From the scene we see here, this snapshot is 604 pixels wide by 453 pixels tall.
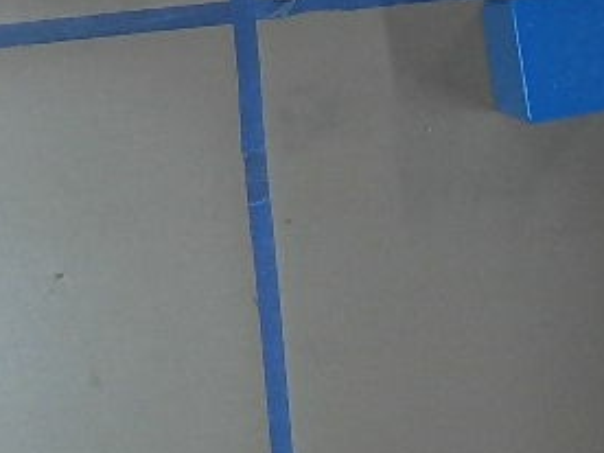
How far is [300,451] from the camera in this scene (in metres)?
0.476

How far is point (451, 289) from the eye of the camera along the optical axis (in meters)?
0.464

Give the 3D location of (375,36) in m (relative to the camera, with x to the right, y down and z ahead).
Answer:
(0.032, -0.083, 0.440)

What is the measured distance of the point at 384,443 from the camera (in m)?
0.477

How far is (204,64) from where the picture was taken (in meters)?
0.438

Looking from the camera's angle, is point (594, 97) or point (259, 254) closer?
point (594, 97)

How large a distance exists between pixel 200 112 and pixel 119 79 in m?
0.038

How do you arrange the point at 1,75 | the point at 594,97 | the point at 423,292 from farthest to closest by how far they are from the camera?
the point at 423,292 → the point at 1,75 → the point at 594,97

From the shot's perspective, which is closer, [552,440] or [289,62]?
[289,62]

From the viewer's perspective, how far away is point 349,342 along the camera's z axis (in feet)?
1.530

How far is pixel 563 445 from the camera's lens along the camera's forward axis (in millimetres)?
481

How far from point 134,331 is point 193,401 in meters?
0.043

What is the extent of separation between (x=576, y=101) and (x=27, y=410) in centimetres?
27.7

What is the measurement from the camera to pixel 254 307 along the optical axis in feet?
1.512

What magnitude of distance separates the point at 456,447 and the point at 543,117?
0.166 meters

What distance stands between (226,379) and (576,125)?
19.3 cm

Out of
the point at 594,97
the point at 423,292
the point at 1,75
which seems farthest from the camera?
the point at 423,292

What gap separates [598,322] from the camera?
1.544ft

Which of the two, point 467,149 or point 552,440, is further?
point 552,440

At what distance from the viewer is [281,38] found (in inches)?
17.24

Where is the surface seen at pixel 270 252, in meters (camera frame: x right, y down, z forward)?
(-0.014, 0.012, 0.456)

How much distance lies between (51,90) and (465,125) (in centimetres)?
18.2

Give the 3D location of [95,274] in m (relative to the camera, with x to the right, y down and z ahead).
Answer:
(-0.094, 0.022, 0.454)
